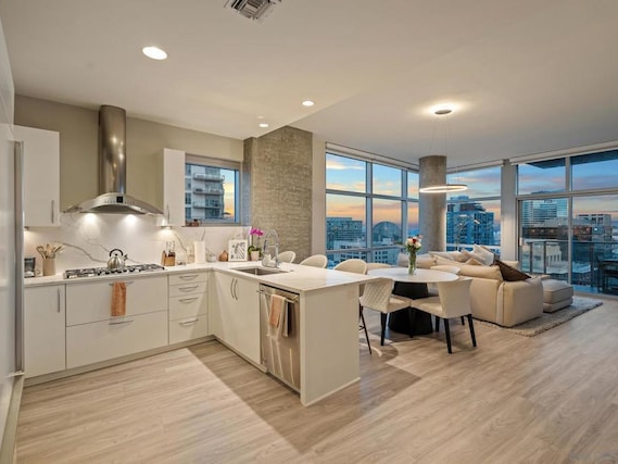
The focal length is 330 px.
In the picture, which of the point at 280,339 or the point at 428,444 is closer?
the point at 428,444

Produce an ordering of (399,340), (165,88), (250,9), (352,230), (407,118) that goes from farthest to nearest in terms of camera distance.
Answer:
(352,230) → (407,118) → (399,340) → (165,88) → (250,9)

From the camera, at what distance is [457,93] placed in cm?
383

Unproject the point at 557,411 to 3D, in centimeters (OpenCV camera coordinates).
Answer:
(180, 130, 235)

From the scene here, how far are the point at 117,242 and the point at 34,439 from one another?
6.84 ft

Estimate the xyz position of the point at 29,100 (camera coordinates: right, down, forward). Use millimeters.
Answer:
(-2762, -1300, 3210)

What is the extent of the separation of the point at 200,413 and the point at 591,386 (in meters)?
3.17

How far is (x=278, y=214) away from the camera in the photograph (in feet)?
16.0

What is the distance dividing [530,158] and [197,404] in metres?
7.68

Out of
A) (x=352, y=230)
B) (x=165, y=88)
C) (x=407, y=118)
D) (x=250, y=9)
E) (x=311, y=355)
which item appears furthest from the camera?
(x=352, y=230)

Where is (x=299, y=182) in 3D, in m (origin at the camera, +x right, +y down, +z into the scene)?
(-0.16, -0.79, 5.16)

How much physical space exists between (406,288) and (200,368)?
98.1 inches

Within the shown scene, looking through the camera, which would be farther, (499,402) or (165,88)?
(165,88)

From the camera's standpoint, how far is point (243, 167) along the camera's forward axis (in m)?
4.77

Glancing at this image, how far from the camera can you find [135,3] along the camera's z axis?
1915 mm

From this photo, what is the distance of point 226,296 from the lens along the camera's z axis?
3459 mm

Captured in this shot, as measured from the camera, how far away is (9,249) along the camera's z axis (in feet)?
4.60

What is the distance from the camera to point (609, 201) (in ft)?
20.1

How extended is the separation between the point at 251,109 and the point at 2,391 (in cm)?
312

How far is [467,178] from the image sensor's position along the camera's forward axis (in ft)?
27.2

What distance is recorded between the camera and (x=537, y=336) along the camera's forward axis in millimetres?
3933

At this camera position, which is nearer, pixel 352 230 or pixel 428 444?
pixel 428 444

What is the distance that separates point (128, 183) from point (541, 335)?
5287 mm
